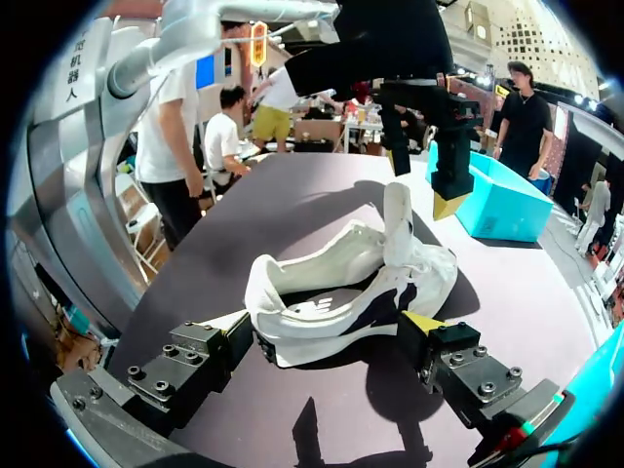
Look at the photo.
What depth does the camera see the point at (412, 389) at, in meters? 0.169 m
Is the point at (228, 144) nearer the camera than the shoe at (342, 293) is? no
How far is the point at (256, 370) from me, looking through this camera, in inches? 7.4 in
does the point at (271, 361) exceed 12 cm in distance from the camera yes
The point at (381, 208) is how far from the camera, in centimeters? 47.6 cm
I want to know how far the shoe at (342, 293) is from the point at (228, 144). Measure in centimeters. 146.5 cm
